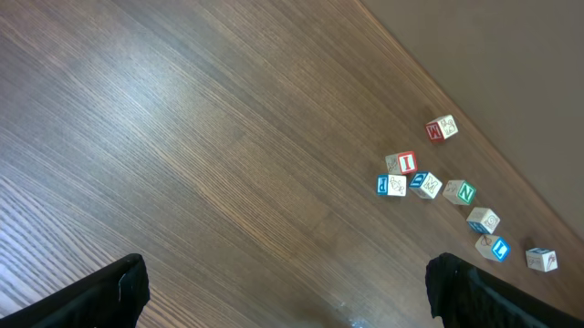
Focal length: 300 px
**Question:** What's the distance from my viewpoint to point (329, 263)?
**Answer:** 426 millimeters

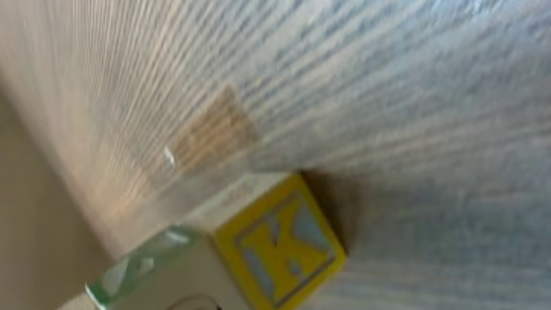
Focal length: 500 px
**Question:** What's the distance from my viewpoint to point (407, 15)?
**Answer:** 79 millimeters

